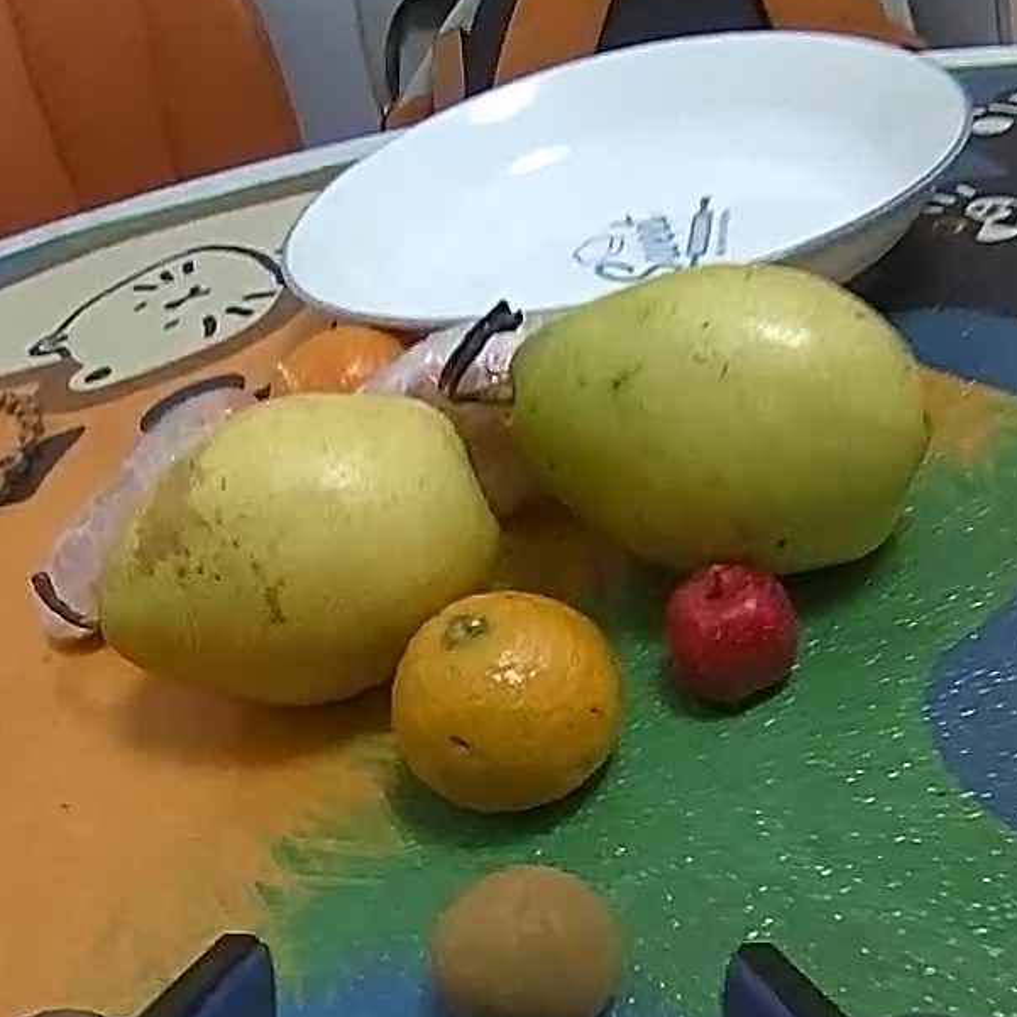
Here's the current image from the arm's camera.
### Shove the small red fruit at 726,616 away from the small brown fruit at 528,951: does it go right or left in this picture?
right

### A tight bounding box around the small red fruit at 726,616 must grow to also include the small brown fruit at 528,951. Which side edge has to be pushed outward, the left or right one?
left

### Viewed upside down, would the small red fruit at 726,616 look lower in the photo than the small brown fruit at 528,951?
yes

